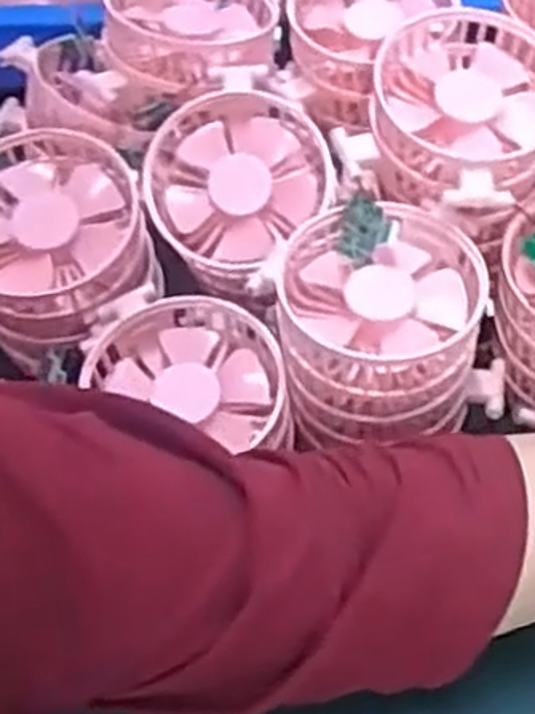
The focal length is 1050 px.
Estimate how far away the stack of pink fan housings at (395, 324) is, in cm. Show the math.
Opposite edges: (385, 201), (384, 440)
Physical size ≈ 11.1 cm
Size in the image = √((385 − 384)² + (440 − 201)²) = 239 px
Distance from the camera = focal length × physical size / size in the image = 1050 × 11.1 / 239 = 48.8 cm
